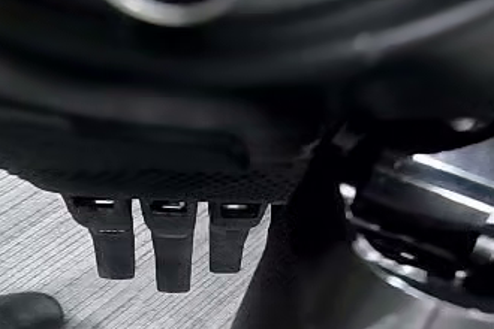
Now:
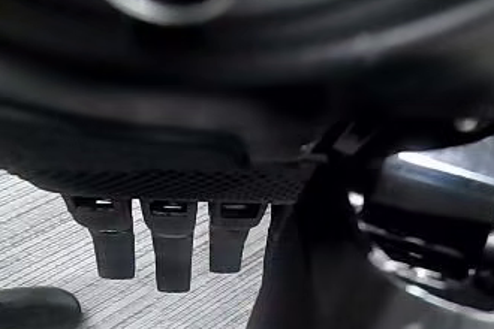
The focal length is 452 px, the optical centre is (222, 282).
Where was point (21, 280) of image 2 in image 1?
out of view
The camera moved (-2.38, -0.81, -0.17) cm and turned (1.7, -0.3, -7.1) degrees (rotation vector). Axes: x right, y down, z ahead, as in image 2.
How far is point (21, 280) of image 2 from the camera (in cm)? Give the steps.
Same point in image 1: out of view, so can't triangulate
Depth by eye ≈ 59.1 cm
